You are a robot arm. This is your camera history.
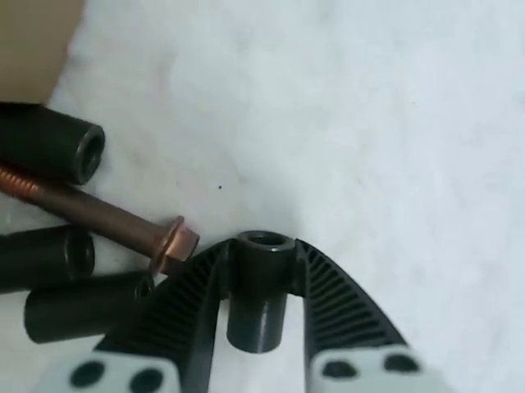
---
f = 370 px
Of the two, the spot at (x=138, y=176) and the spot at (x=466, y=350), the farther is the spot at (x=466, y=350).
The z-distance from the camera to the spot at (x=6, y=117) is 9.4 centimeters.
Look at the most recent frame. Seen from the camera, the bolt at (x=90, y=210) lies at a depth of 10.6 centimeters.
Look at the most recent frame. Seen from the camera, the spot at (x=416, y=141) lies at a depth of 11.9 centimeters.
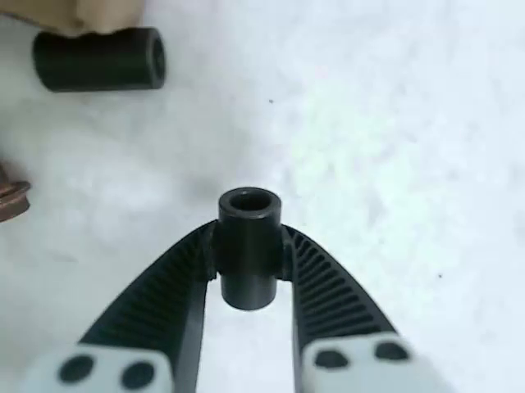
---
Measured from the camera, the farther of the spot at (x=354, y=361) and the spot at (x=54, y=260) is the spot at (x=54, y=260).
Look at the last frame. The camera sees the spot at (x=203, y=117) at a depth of 13.8 centimeters.
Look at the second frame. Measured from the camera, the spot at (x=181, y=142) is 14.4 centimeters away.
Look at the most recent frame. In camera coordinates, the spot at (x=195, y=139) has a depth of 14.1 centimeters.
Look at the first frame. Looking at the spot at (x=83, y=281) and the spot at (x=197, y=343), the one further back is the spot at (x=83, y=281).
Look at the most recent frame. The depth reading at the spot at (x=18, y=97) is 13.5 centimeters.
